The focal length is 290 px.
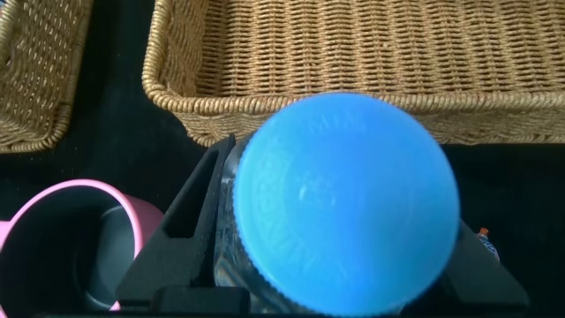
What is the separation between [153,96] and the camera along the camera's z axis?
16.2cm

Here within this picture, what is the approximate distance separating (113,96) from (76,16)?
8.8cm

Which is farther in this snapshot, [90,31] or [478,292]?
[90,31]

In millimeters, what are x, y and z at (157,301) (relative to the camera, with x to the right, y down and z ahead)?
(-27, 31, 64)

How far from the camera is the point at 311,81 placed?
229 millimetres

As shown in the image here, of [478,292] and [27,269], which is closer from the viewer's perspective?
[478,292]

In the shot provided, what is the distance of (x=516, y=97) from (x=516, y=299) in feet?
0.406

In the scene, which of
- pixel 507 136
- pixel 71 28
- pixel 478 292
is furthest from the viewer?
pixel 71 28

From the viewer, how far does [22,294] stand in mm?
165

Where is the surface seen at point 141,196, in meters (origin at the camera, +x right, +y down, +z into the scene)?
(-0.106, 0.026, 0.219)

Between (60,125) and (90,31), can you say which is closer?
(60,125)

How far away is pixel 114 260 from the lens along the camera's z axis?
207 mm

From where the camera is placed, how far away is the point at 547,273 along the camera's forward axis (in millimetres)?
181

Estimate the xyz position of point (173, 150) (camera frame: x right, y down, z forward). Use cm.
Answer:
(-8.5, -0.9, 22.7)

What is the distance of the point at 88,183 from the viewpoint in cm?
16.9

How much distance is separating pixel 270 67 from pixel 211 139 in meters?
0.077

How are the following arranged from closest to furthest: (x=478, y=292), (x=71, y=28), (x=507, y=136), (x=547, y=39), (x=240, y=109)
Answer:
(x=478, y=292) < (x=240, y=109) < (x=507, y=136) < (x=547, y=39) < (x=71, y=28)

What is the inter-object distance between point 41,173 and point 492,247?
339 mm

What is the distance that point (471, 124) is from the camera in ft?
0.581

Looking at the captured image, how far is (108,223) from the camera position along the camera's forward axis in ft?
0.703

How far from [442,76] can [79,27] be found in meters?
0.319

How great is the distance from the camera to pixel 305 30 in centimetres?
24.3

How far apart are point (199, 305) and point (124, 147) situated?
0.205m
